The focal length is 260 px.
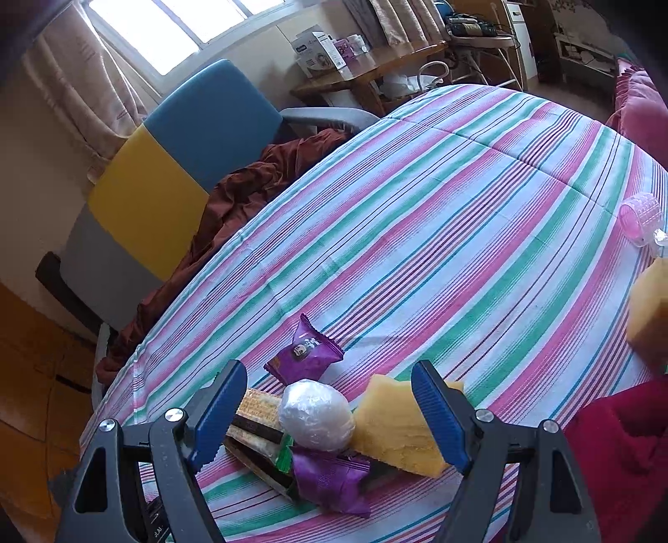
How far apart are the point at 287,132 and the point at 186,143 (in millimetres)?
358

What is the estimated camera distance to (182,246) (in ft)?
2.733

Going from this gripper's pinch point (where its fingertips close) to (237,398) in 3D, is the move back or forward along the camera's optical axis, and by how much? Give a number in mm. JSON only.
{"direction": "back", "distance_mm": 30}

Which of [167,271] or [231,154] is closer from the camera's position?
[231,154]

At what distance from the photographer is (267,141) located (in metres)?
0.767

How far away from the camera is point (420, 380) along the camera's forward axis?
0.338 feet

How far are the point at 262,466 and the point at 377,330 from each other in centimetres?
14.9

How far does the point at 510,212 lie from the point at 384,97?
0.854 meters

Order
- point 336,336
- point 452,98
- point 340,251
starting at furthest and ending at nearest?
point 452,98 → point 340,251 → point 336,336

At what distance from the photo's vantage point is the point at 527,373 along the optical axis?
5.06 inches

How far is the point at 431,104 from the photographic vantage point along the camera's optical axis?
1.143ft

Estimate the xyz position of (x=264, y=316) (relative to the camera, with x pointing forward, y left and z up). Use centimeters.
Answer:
(28.1, 7.1, -2.8)

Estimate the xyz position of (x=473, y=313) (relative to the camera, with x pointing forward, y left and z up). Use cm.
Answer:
(17.2, -11.0, -1.7)

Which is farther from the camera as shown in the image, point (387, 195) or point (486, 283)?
point (387, 195)

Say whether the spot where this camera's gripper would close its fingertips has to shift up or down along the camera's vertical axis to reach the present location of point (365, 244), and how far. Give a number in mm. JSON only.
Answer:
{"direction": "up", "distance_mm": 85}

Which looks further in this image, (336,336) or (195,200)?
(195,200)

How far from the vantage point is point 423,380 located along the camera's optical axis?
0.099 metres

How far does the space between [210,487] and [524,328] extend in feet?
1.083

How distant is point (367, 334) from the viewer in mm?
210

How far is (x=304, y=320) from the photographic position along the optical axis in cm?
22.1

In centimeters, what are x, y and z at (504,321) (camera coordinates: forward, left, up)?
(15.5, -12.9, -2.2)

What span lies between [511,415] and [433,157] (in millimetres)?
297

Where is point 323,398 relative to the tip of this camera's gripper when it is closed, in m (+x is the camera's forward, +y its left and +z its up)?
(0.001, 0.004, -0.021)

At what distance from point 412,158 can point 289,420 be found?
12.89 inches

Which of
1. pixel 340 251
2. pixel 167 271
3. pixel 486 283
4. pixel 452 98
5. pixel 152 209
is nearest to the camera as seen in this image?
pixel 486 283

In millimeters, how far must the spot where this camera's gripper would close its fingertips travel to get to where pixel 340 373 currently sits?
82

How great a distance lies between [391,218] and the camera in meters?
0.260
